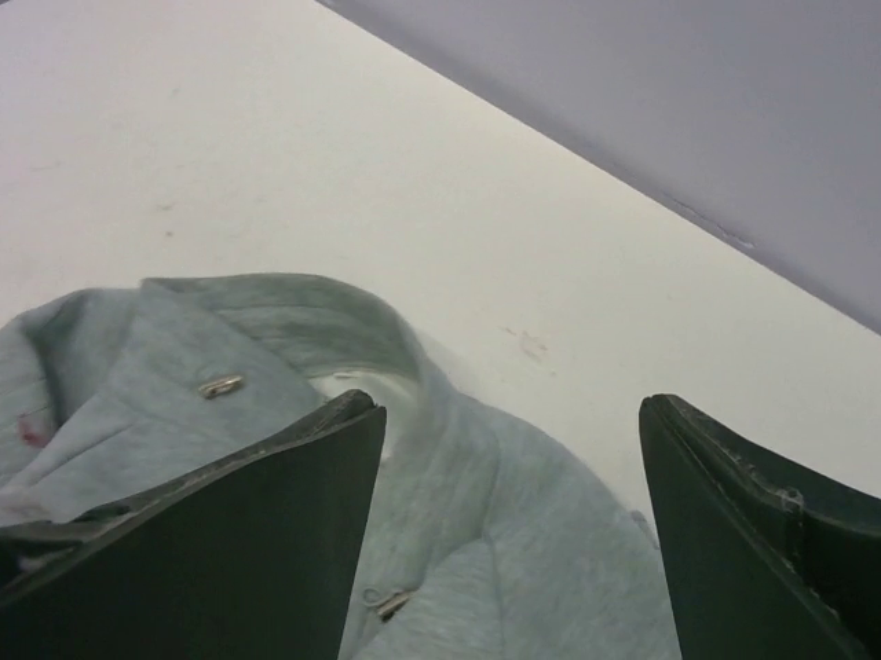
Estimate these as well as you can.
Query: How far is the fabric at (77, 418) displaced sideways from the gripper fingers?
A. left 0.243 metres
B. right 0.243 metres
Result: A. left 0.243 metres
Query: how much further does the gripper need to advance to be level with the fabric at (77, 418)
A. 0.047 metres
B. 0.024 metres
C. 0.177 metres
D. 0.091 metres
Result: D. 0.091 metres
